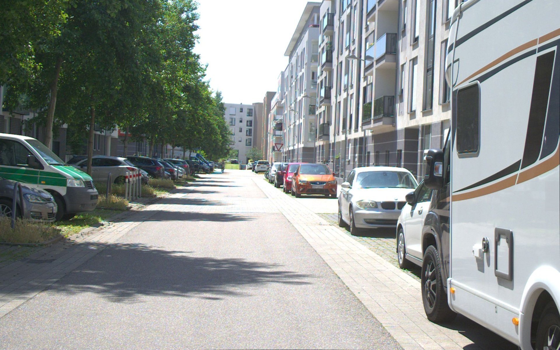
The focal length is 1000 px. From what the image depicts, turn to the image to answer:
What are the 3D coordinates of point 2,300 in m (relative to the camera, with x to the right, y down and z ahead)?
(-2.92, 1.36, 10.59)

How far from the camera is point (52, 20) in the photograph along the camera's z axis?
63.5ft

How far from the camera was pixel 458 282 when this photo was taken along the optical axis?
26.6 feet

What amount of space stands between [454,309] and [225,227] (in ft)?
46.8

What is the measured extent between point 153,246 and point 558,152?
12.2m

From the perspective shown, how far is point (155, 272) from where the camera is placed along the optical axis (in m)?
13.3

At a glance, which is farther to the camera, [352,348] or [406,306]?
[406,306]

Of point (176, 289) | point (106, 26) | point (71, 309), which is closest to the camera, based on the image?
point (71, 309)

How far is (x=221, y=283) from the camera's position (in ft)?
40.5

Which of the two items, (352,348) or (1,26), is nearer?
(352,348)

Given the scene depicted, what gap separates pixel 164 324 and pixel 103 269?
4.59 m

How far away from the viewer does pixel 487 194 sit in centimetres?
717

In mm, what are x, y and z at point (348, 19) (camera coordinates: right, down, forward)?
(5087, -10907, 72109)

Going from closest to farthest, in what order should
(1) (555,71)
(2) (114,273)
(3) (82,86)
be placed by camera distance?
(1) (555,71) < (2) (114,273) < (3) (82,86)

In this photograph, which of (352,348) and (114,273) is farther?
(114,273)

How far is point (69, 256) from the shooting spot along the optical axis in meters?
15.4

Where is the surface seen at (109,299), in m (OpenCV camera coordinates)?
(-1.82, 1.37, 10.76)

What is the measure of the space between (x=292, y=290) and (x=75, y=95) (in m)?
20.9

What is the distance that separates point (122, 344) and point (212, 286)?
398cm

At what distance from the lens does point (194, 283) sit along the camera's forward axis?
40.4ft

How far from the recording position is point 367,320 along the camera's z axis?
9497 mm

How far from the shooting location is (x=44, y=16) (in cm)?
1976

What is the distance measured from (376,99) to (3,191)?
3777 cm
